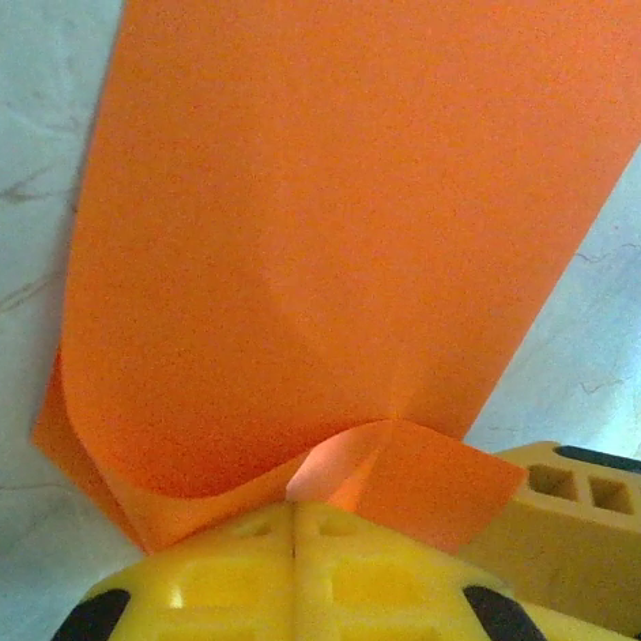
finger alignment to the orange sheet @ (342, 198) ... 6 millimetres right, 58 millimetres up
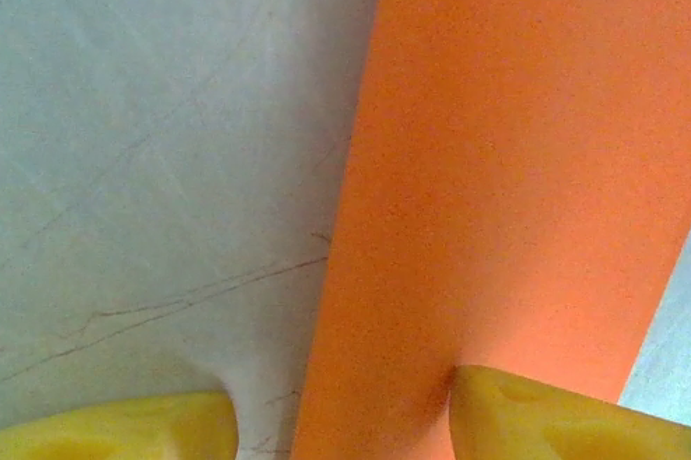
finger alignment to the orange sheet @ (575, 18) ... 33 millimetres right, 61 millimetres up
